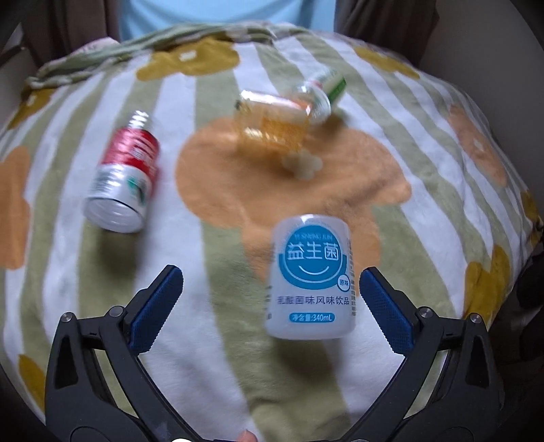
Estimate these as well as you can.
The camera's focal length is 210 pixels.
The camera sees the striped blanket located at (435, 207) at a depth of 21 centimetres.
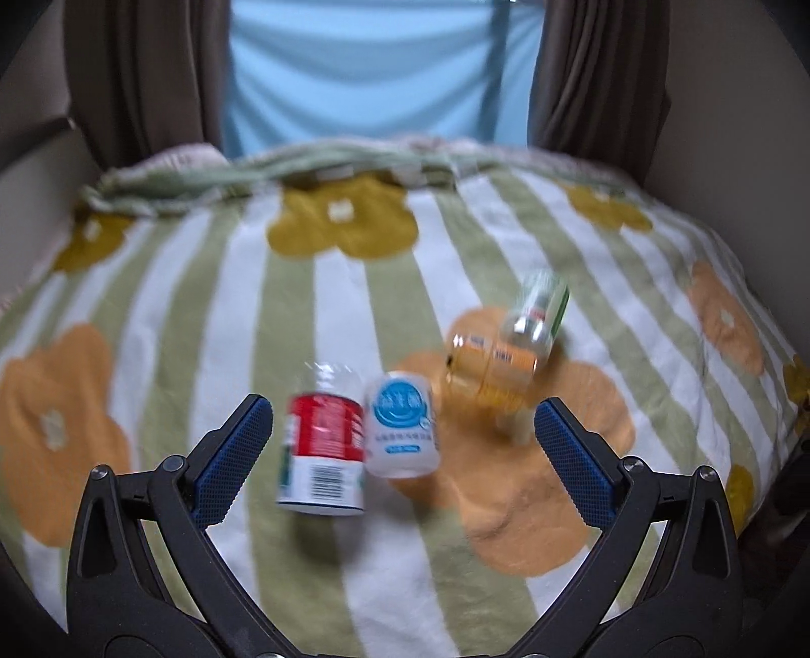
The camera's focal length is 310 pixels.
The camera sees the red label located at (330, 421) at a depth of 22 centimetres.
